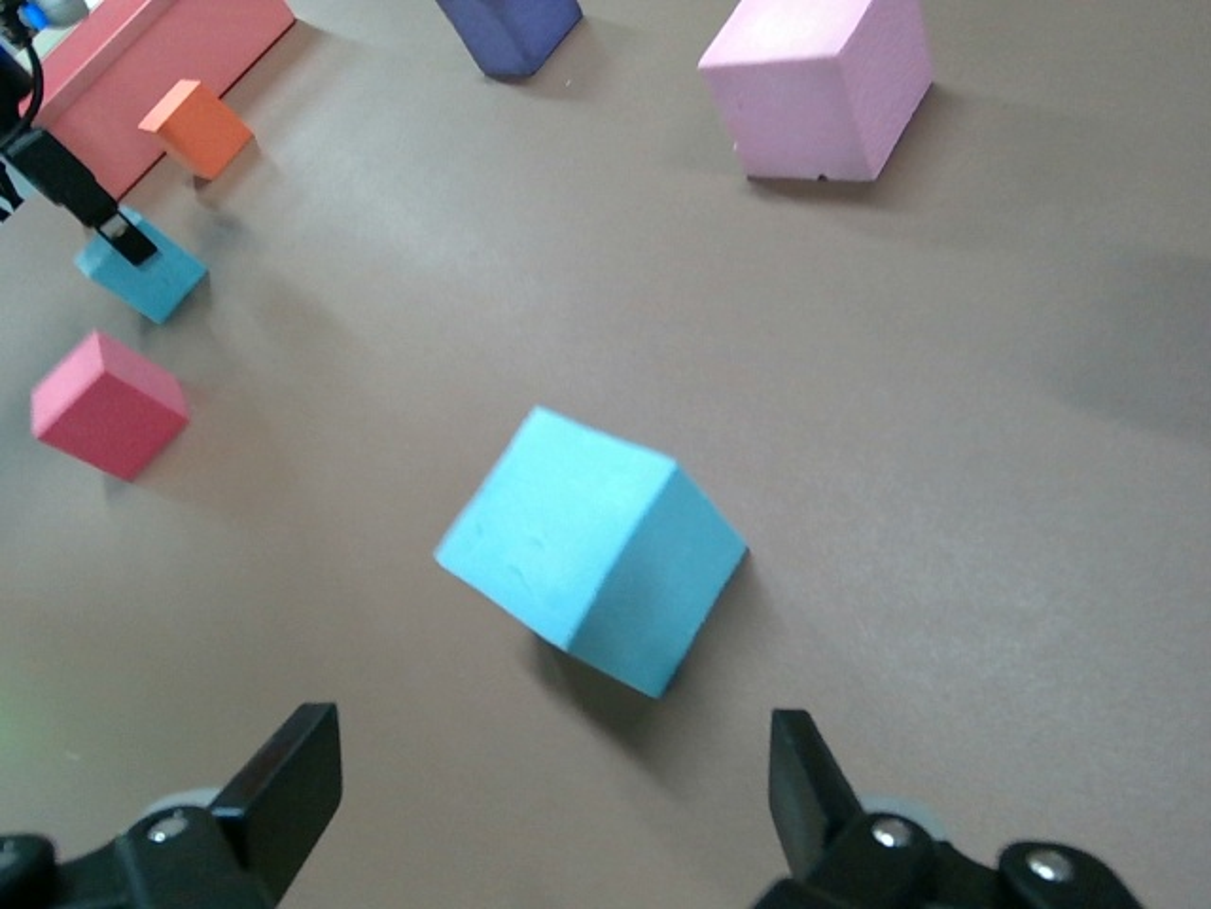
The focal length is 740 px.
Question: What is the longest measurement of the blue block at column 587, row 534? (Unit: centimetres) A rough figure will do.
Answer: 8cm.

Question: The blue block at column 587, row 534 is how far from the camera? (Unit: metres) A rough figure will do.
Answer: 0.20m.

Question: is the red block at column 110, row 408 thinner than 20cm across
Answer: Yes.

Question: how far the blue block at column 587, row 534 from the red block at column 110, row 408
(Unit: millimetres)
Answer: 396mm.

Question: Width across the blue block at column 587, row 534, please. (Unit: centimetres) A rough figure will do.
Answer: 6cm.

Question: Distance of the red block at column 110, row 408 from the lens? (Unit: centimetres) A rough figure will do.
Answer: 45cm.

